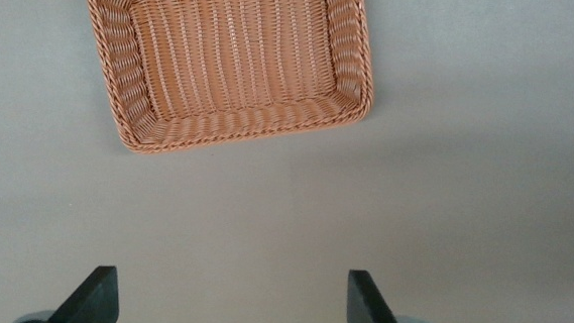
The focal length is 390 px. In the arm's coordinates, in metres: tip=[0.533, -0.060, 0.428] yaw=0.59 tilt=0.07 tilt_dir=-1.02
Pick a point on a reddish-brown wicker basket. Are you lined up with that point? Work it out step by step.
Reddish-brown wicker basket: at (231, 42)
Where the gripper would land: (252, 138)
Offset right in the image ≈ -0.026 m
Offset up in the image ≈ 0.141 m
Image right, in the arm's axes = (cos(yaw), sin(yaw)) = (cos(0.59), sin(0.59)) = (0.831, 0.556)
Image up, in the arm's axes = (-sin(yaw), cos(yaw)) = (-0.556, 0.831)
Move = offset right × image right + offset up × image up = -0.026 × (0.831, 0.556) + 0.141 × (-0.556, 0.831) = (-0.100, 0.103) m
Target = tip + move = (0.533, -0.060) + (-0.100, 0.103) = (0.433, 0.043) m
Length of the move = √((-0.100)² + 0.103²) = 0.144 m
Lined up (within 0.02 m)? 0.144 ≥ 0.02, so no
